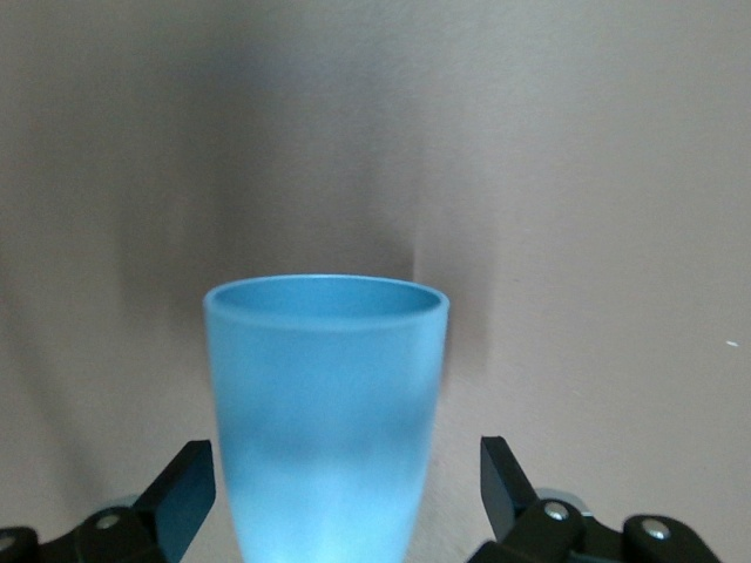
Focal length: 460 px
Question: you're the gripper. is the cup at (326, 387) less than 3 cm from your fingertips? True or false?
Answer: false

